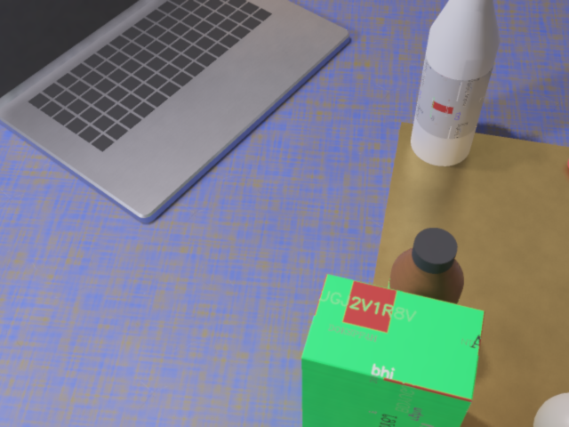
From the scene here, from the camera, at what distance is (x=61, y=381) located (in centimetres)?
59.3

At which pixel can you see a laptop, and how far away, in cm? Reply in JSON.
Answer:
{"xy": [134, 81], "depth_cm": 77.5}

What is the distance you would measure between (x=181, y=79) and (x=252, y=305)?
278 mm

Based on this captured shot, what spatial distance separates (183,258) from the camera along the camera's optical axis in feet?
2.161

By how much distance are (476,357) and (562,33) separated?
53.0cm

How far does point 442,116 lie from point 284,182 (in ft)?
0.531

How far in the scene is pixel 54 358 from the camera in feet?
1.982

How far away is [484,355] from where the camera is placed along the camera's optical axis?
0.594m

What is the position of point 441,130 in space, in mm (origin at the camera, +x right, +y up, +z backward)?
(146, 77, -673)

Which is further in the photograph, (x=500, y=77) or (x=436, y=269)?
(x=500, y=77)

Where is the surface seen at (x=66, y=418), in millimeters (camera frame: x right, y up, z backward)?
(-170, -160, -574)

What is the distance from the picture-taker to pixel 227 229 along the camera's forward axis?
67.6 cm

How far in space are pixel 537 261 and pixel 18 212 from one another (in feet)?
1.580

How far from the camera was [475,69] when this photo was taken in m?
0.610

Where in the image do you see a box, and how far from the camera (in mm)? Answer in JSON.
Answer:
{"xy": [388, 358], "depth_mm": 435}

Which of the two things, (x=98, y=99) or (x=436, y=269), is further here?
(x=98, y=99)

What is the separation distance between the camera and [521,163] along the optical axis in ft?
2.337

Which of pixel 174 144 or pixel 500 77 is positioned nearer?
pixel 174 144

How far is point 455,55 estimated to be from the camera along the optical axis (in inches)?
23.67
